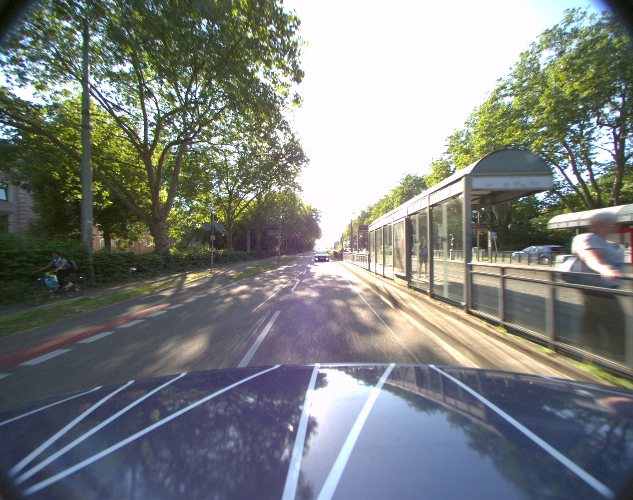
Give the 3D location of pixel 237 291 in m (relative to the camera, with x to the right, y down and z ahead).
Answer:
(-3.35, 1.64, 9.30)

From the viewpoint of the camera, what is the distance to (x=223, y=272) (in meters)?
15.8

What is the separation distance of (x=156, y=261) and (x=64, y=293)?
602 cm

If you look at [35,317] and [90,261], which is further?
[90,261]

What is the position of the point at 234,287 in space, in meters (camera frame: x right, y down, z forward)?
(-3.87, 1.63, 10.27)

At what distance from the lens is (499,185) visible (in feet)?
13.4

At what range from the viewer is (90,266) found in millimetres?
8919

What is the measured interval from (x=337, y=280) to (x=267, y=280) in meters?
3.98

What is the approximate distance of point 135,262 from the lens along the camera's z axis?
1165cm

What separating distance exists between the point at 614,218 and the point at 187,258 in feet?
75.1

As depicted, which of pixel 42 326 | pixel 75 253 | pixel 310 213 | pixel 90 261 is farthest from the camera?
pixel 310 213

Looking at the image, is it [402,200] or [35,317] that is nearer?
[35,317]

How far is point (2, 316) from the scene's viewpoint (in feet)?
19.6

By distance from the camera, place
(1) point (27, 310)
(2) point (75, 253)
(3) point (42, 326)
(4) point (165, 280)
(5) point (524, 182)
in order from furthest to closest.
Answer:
1. (4) point (165, 280)
2. (2) point (75, 253)
3. (1) point (27, 310)
4. (3) point (42, 326)
5. (5) point (524, 182)

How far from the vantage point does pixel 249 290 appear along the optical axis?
9459 mm

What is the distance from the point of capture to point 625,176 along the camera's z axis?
69.6 ft

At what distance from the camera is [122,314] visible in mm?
6261

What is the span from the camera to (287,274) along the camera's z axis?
15008 mm

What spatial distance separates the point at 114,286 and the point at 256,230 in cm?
2651

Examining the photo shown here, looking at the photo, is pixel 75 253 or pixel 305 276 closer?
pixel 75 253

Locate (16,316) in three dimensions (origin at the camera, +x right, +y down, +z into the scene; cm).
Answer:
(-807, 171, 595)

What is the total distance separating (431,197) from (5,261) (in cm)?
1244

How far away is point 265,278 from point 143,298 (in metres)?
6.06
